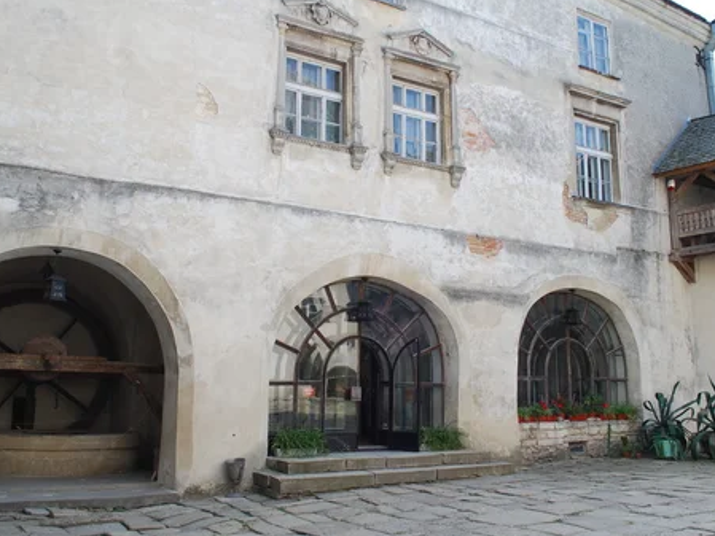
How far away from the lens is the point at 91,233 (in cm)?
888

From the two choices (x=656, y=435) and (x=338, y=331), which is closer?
(x=338, y=331)

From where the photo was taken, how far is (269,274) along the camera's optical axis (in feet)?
33.2

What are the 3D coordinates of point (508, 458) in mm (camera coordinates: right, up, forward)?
(2275, -2875, 12207)

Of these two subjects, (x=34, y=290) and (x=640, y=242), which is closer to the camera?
(x=34, y=290)

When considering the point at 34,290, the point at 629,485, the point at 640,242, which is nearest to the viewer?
the point at 629,485

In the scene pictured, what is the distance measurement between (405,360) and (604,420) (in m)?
4.00

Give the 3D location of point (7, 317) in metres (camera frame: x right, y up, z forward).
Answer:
(-5.44, -0.77, 12.33)

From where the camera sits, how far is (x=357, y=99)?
36.8 feet

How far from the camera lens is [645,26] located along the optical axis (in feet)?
51.8

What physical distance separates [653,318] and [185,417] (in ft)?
29.9

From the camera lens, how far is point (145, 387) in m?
10.6

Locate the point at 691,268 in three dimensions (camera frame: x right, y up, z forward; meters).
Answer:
(6.26, 0.00, 15.18)

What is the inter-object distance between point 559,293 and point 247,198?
6268 millimetres

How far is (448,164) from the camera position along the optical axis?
12067 mm

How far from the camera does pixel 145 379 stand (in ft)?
36.7

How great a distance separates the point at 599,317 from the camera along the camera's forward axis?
564 inches

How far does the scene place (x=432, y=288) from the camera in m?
11.6

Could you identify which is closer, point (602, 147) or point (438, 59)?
point (438, 59)

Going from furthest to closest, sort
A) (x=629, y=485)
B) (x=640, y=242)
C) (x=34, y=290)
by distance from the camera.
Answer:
(x=640, y=242), (x=34, y=290), (x=629, y=485)

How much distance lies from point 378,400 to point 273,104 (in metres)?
4.82

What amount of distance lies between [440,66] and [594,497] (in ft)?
21.4

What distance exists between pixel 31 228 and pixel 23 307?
4389 millimetres
